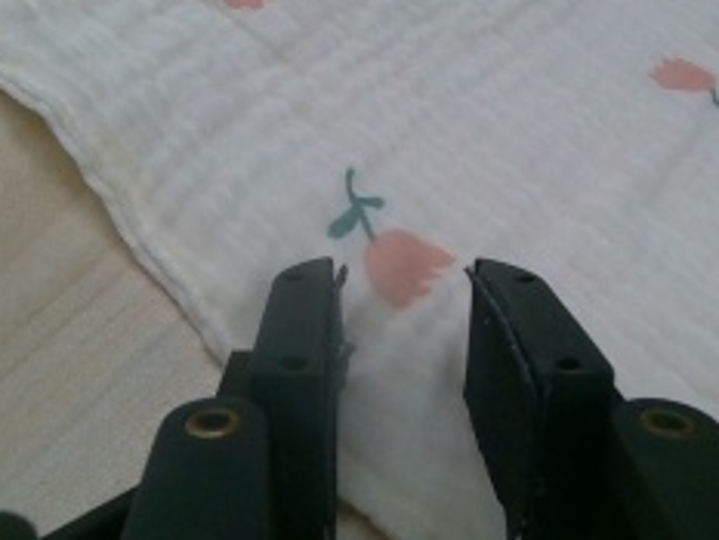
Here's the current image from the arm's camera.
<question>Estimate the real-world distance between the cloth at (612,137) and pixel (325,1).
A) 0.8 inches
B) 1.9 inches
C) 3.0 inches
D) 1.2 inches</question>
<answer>C) 3.0 inches</answer>
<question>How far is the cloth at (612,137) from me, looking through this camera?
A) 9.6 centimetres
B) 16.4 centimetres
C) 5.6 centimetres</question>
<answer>B) 16.4 centimetres</answer>
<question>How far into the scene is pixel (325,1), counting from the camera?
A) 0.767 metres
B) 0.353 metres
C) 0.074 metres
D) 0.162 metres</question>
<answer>D) 0.162 metres</answer>
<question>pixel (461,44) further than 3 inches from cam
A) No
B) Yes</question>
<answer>B) Yes</answer>
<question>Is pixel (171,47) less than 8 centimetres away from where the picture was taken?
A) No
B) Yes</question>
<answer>A) No</answer>
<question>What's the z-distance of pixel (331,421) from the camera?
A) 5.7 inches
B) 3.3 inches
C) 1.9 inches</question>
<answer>B) 3.3 inches</answer>
